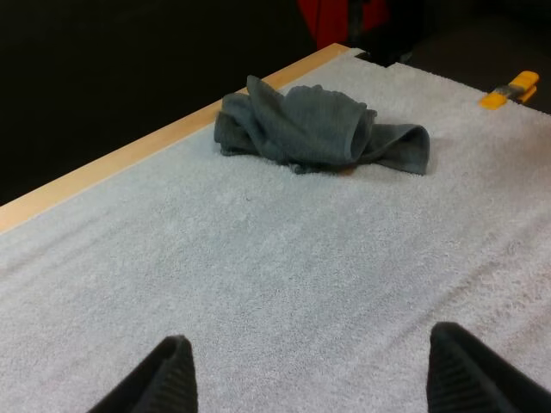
| the towel at pixel (314, 129) distance from lens | 0.663 m |
| farthest of pixel (150, 169) and pixel (237, 78) | Pixel (237, 78) |
| distance between the towel at pixel (314, 129) and pixel (150, 169) | 0.213 m |
| 3D dist pixel (131, 153) to pixel (294, 90) | 0.229 m |
| front-most of pixel (180, 89), pixel (294, 90) | Pixel (294, 90) |
| depth at pixel (415, 194) | 0.583 m |
| nearer item, pixel (229, 249) vs pixel (131, 153) | Pixel (229, 249) |
